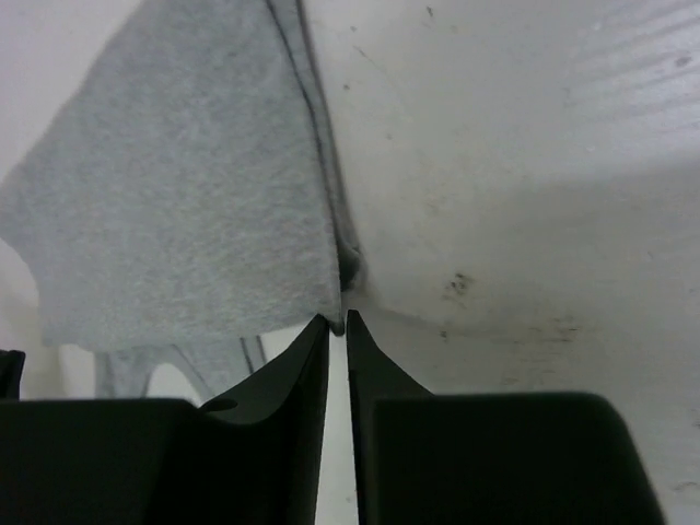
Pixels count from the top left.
Which of these two is further from the camera: the point at x=479, y=481, the point at x=381, y=59?
The point at x=381, y=59.
In terms of depth, which comes first from the camera: the point at x=513, y=45 or the point at x=72, y=30?
The point at x=513, y=45.
What's the 3D distance the point at x=381, y=59 to the point at x=72, y=30?
9.1 inches.
Can you see whether the point at x=42, y=184 or the point at x=382, y=248 is farther from the camera?
The point at x=42, y=184.
Compute the depth of the point at x=119, y=249 in camera coordinates.
9.9 inches.
